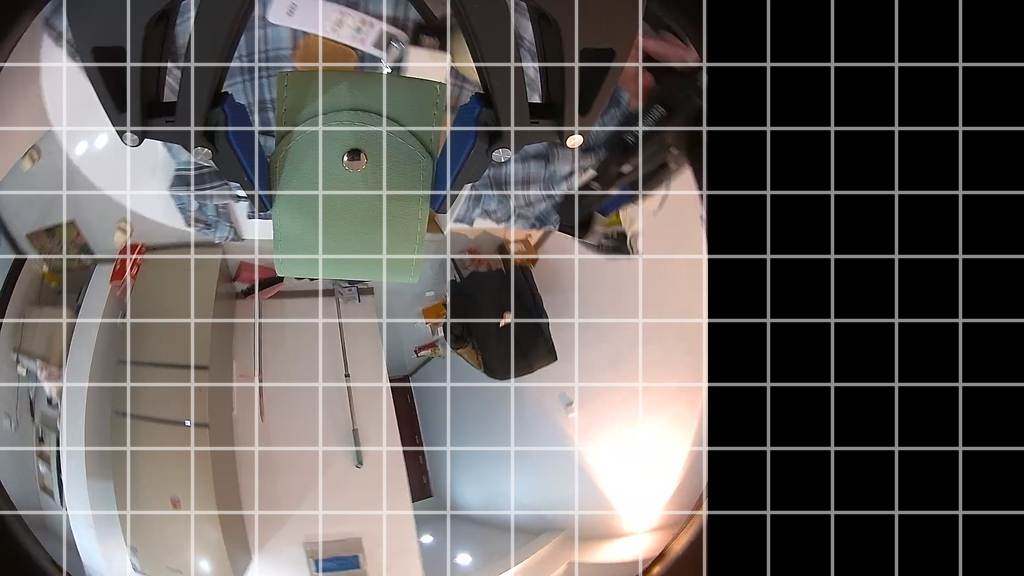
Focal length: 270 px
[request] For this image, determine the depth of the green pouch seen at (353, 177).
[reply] around 10.7 centimetres
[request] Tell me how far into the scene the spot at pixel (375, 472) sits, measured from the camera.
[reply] around 125.4 centimetres
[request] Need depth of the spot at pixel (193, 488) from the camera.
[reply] around 67.5 centimetres
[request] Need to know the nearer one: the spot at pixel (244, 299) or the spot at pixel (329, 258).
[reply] the spot at pixel (329, 258)
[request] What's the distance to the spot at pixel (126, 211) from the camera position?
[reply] around 103.8 centimetres
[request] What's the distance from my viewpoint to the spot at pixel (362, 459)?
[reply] around 129.0 centimetres
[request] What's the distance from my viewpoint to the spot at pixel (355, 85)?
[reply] around 8.9 centimetres
